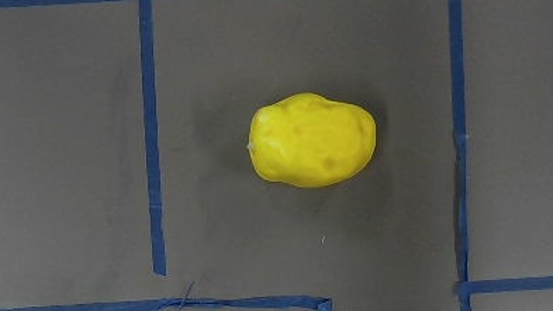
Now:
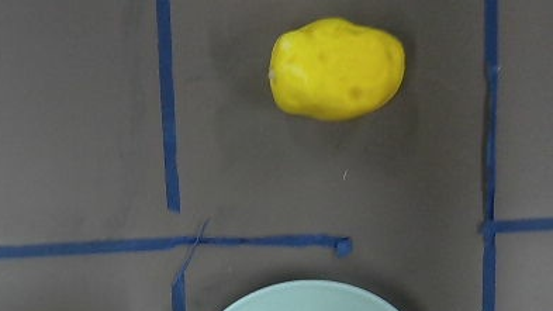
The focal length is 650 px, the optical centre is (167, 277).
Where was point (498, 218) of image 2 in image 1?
[472, 279]
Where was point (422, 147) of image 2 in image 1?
[397, 212]
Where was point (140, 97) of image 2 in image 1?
[126, 168]
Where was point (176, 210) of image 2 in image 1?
[162, 273]
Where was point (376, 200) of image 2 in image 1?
[354, 263]
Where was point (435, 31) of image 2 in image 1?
[405, 104]
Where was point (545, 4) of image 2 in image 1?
[508, 78]
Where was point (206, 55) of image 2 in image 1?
[188, 128]
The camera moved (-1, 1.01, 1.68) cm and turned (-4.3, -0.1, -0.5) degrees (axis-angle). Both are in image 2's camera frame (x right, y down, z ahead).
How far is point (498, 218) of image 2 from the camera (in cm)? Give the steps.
Match in image 1: (472, 279)
Lens distortion: small
Without the rotation = (472, 279) rotated by (4.3, 0.1, 0.5) degrees = (474, 233)
Disparity in x = 474 − 498 = -24 px
Pixels from centre = 474 − 167 = 307 px
Depth = (focal length × move right − pixels from centre × move ahead) ÷ disparity = (650 × (-1) − 307 × 1.68) ÷ (-24) = (-650 − 515.76) ÷ (-24) = -1165.76 ÷ (-24) = 48.6 cm
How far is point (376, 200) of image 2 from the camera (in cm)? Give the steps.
Match in image 1: (354, 263)
Lens distortion: small
Without the rotation = (354, 263) rotated by (4.3, 0.1, 0.5) degrees = (356, 216)
Disparity in x = 356 − 376 = -20 px
Pixels from centre = 356 − 167 = 189 px
Depth = (focal length × move right − pixels from centre × move ahead) ÷ disparity = (650 × (-1) − 189 × 1.68) ÷ (-20) = (-650 − 317.52) ÷ (-20) = -967.52 ÷ (-20) = 48.4 cm
